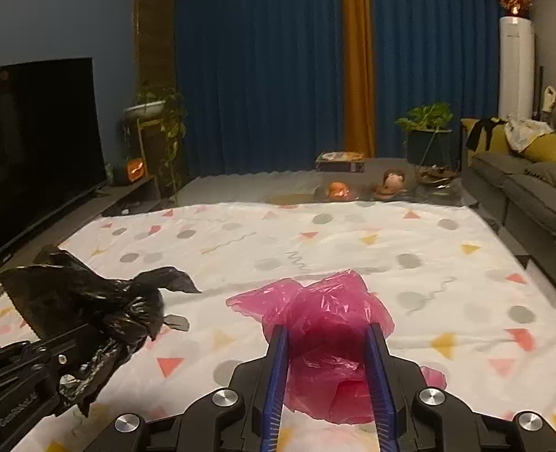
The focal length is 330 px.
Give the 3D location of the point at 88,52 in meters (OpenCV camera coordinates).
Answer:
(-1.312, -1.180, 1.731)

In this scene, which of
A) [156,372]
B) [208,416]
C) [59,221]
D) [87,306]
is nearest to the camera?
[208,416]

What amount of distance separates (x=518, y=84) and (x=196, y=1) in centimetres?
323.0

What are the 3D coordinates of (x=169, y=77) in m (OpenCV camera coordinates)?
(-1.124, -1.490, 2.970)

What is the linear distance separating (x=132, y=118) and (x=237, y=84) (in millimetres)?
1300

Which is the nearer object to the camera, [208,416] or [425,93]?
[208,416]

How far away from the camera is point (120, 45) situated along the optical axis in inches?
82.12

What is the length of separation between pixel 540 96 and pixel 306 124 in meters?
2.392

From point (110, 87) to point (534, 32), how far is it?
12.546ft

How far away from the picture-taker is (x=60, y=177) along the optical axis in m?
1.540

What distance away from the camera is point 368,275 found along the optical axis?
363mm

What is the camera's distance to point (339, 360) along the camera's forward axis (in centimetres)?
11.3

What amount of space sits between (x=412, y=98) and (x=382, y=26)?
2.537 feet

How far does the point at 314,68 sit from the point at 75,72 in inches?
83.89

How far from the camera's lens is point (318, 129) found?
10.213ft

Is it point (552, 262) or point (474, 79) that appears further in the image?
point (474, 79)

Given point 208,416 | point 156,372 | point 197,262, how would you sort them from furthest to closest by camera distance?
1. point 197,262
2. point 156,372
3. point 208,416

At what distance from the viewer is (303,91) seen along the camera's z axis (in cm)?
299.2

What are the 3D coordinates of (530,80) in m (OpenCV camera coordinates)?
(2.257, -1.452, 2.193)

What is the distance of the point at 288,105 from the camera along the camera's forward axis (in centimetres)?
306.9

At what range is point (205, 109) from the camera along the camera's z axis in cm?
319.3

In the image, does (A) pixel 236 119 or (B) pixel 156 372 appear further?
(A) pixel 236 119

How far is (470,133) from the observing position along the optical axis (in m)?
2.243
